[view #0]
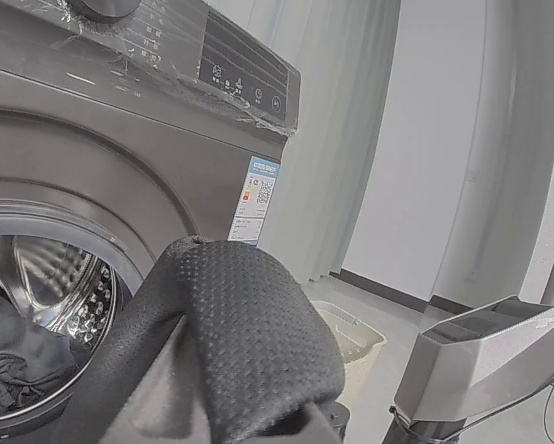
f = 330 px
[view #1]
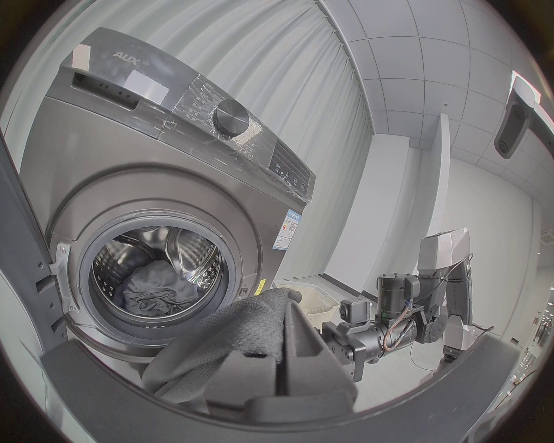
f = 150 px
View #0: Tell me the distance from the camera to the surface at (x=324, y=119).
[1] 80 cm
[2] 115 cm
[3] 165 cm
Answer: 3
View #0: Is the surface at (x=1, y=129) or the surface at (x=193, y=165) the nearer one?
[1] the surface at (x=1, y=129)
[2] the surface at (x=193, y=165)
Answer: 1
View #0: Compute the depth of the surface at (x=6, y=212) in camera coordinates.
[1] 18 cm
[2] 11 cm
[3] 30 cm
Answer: 1
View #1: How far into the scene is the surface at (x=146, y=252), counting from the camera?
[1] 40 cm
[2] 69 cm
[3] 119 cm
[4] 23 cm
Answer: 1
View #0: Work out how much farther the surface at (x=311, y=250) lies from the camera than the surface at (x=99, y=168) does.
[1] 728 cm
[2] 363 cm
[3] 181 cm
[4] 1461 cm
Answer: 3
